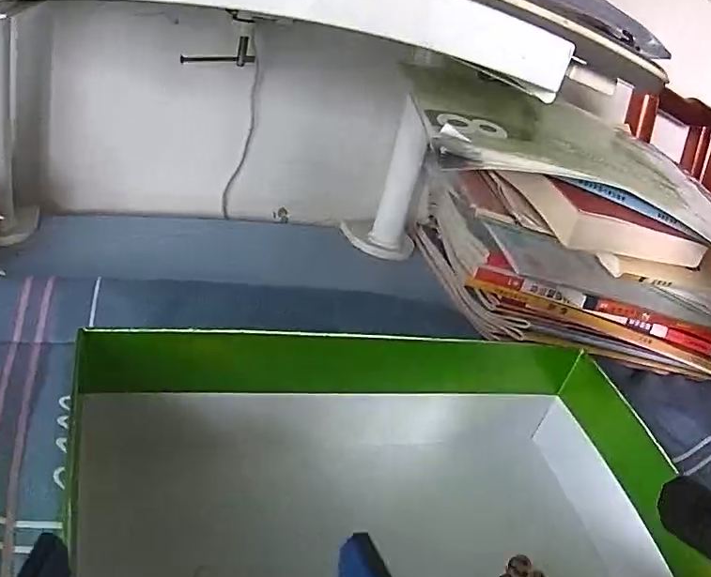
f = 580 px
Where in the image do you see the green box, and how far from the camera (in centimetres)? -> 325,362, 26.2 centimetres
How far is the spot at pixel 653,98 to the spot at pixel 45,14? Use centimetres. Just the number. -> 66.1
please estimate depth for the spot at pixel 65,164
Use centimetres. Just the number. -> 47.0
